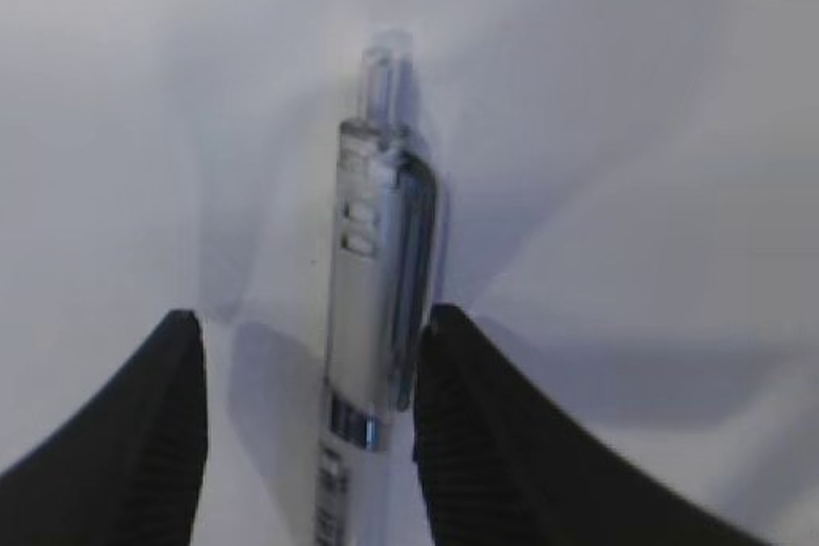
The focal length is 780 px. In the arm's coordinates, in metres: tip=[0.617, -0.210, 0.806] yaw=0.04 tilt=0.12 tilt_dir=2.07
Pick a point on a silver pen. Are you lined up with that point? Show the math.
Silver pen: at (372, 342)
Spot straight below the gripper: (309, 298)
Offset right in the image ≈ 0.010 m
Offset up in the image ≈ -0.002 m
Image right, in the arm's axes = (cos(yaw), sin(yaw)) = (cos(0.04), sin(0.04)) = (0.999, 0.040)
Image up, in the arm's axes = (-sin(yaw), cos(yaw)) = (-0.040, 0.999)
Move = offset right × image right + offset up × image up = 0.010 × (0.999, 0.040) + (-0.002) × (-0.040, 0.999) = (0.010, -0.002) m
Target = tip + move = (0.617, -0.210) + (0.010, -0.002) = (0.627, -0.212) m
Length of the move = √(0.010² + (-0.002)²) = 0.010 m
Lined up (within 0.02 m)? 0.010 < 0.02, so yes
